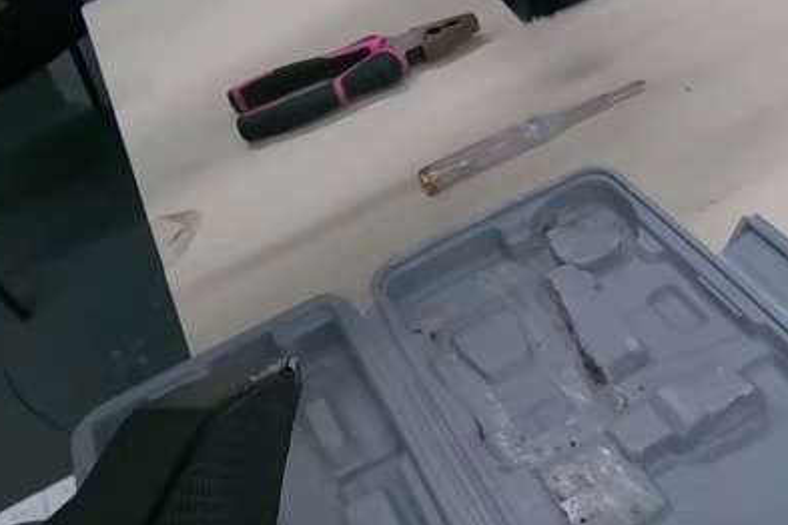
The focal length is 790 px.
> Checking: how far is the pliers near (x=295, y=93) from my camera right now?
In camera coordinates, the pliers near (x=295, y=93) has a depth of 45.5cm.
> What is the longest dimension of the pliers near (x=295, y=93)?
The actual length of the pliers near (x=295, y=93) is close to 15.5cm.
